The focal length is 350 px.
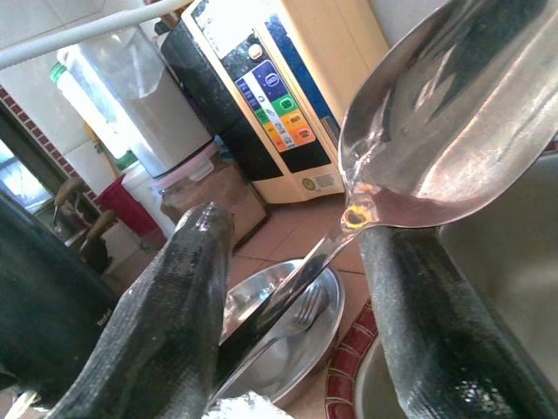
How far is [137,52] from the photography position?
18.66 inches

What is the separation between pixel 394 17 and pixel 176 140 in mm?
325

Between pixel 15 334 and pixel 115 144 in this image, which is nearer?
pixel 15 334

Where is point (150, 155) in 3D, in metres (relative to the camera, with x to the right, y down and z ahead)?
(-0.180, -0.067, 0.499)

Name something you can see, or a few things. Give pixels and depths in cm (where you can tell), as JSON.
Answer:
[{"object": "fork", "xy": [302, 309], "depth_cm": 30.4}, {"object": "spoon", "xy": [436, 140]}]

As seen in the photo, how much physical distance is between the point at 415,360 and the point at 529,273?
38.5 cm

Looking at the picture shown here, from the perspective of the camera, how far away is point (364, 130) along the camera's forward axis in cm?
11.9

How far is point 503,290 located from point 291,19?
346mm

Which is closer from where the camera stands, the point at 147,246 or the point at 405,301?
the point at 405,301

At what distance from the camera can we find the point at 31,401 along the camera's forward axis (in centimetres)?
39.7

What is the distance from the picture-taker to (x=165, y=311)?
62 mm

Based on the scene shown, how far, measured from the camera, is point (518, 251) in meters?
0.356

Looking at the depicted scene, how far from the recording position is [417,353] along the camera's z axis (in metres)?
0.063

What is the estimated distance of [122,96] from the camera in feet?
1.532

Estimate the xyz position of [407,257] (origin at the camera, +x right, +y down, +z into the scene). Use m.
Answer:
(0.027, 0.011, 0.072)

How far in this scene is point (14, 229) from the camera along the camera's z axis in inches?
15.68

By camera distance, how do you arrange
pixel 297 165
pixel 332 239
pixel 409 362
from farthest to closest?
pixel 297 165
pixel 332 239
pixel 409 362

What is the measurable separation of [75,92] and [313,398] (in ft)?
1.714
